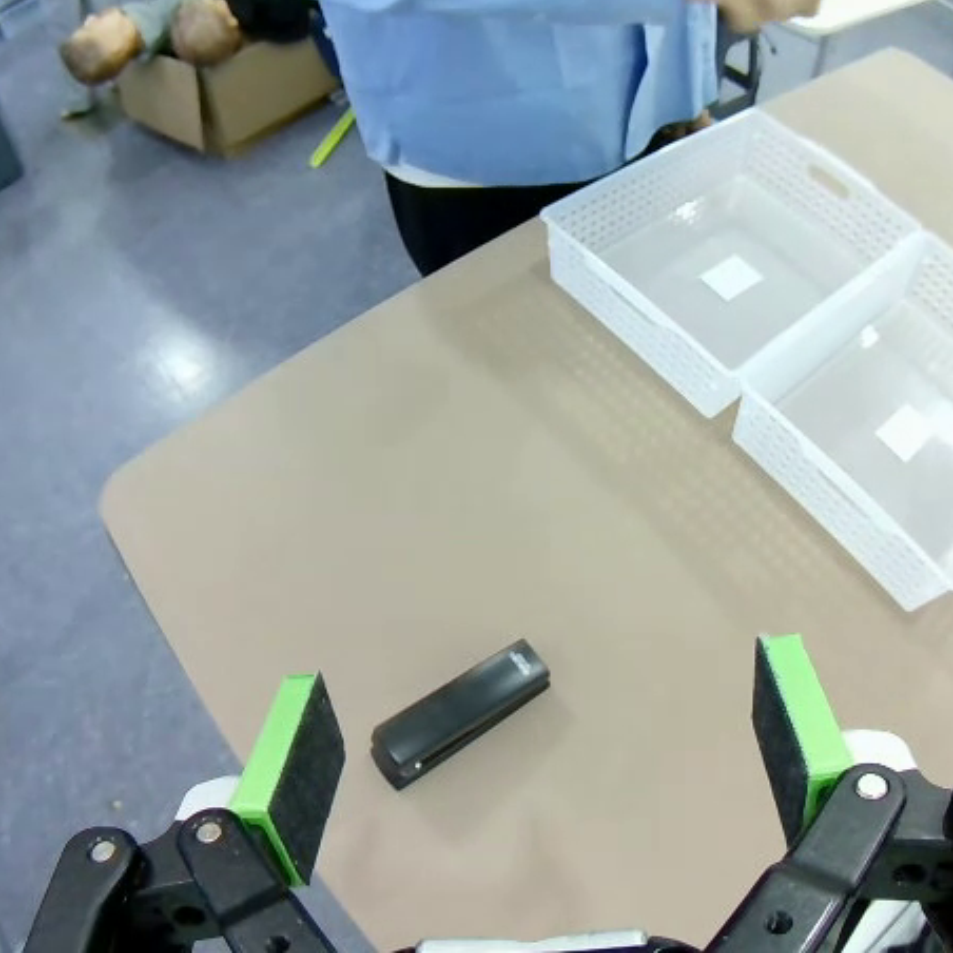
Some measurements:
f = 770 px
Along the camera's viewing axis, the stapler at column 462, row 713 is 17 in out.
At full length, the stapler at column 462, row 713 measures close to 5 in.
